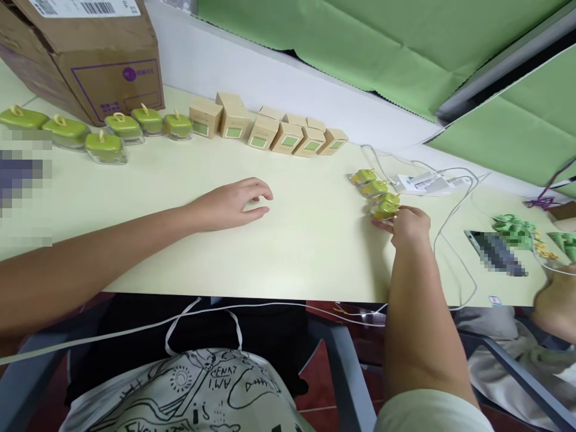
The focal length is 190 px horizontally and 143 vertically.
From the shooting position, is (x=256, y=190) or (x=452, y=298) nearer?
(x=256, y=190)

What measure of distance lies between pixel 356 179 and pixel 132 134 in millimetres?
492

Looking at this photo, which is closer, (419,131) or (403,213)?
(403,213)

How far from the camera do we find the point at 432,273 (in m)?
0.339

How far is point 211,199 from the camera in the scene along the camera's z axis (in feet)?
0.808

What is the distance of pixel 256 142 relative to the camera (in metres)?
0.426

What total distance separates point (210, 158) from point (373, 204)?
0.406 meters

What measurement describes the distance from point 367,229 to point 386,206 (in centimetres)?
7.8

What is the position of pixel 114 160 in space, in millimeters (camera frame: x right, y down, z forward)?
(-282, -120, 274)

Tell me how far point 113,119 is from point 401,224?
0.554 metres

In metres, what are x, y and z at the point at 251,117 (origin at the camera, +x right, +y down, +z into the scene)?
(-0.079, -0.276, 0.400)

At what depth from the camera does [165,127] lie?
1.108 feet

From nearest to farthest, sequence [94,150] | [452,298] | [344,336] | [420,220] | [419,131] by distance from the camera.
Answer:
1. [94,150]
2. [420,220]
3. [344,336]
4. [452,298]
5. [419,131]

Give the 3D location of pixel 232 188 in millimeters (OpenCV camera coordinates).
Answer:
(-80, -51, 261)

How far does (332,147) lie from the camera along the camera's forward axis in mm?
509

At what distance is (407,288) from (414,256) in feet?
0.231

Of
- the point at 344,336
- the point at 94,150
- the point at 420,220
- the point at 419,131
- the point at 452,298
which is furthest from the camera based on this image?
the point at 419,131

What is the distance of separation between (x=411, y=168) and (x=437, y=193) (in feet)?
0.531

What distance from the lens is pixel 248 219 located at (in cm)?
28.7

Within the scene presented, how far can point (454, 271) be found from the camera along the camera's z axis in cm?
51.4

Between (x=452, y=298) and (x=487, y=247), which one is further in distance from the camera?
(x=487, y=247)

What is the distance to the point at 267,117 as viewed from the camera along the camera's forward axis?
412mm

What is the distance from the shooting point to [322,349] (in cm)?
44.1
